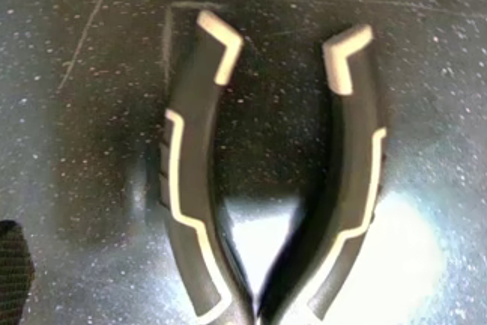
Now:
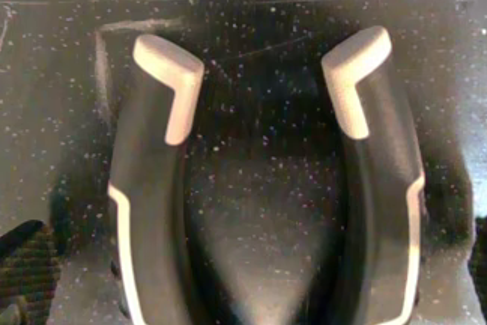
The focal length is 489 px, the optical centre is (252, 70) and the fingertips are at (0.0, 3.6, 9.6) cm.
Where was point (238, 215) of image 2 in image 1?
[250, 152]
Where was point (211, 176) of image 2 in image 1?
[234, 121]
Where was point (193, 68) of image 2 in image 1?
[238, 35]
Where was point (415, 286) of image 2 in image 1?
[372, 206]
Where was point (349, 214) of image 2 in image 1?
[330, 158]
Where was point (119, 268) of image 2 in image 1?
[167, 171]
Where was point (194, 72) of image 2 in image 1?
[239, 37]
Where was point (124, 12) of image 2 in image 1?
out of view
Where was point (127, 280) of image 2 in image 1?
[172, 180]
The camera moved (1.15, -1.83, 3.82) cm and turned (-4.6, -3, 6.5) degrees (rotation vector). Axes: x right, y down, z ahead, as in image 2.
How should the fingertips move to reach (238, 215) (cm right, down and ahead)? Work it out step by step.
In image 1: (250, 152)
Lens distortion: small
Without the rotation = (250, 152) rotated by (4.6, 3, -6.5) degrees = (282, 111)
Disparity in y = 111 - 215 = -104 px
Pixels from centre = 111 - 70 = 41 px
Depth = (focal length * move down - pixels from centre * move ahead) / disparity = (489 * (-1.83) - 41 * 3.82) / (-104) = (-894.87 - 156.62) / (-104) = -1051.49 / (-104) = 10.1 cm
Right of the camera = (x - centre x) * depth / focal length = (238 - 252) * 10.1 / 489 = -0.3 cm
Down from the camera = (y - centre y) * depth / focal length = (215 - 70) * 10.1 / 489 = 3.0 cm
Offset = (right, down, depth) - fingertips = (-0.3, 3.0, 10.1) - (0.0, 3.6, 9.6) = (-0.3, -0.6, 0.5) cm
Would closing now pinch that exact spot? maybe
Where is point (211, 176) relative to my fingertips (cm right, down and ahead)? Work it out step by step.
In image 1: (234, 121)
Lens distortion: small
Without the rotation = (234, 121) rotated by (4.6, 3, -6.5) degrees = (263, 82)
Disparity in y = 82 - 176 = -94 px
Pixels from centre = 82 - 70 = 12 px
Depth = (focal length * move down - pixels from centre * move ahead) / disparity = (489 * (-1.83) - 12 * 3.82) / (-94) = (-894.87 - 45.84) / (-94) = -940.71 / (-94) = 10.0 cm
Right of the camera = (x - centre x) * depth / focal length = (211 - 252) * 10.0 / 489 = -0.8 cm
Down from the camera = (y - centre y) * depth / focal length = (176 - 70) * 10.0 / 489 = 2.2 cm
Offset = (right, down, depth) - fingertips = (-0.8, 2.2, 10.0) - (0.0, 3.6, 9.6) = (-0.8, -1.4, 0.4) cm
Would closing now pinch that exact spot? maybe
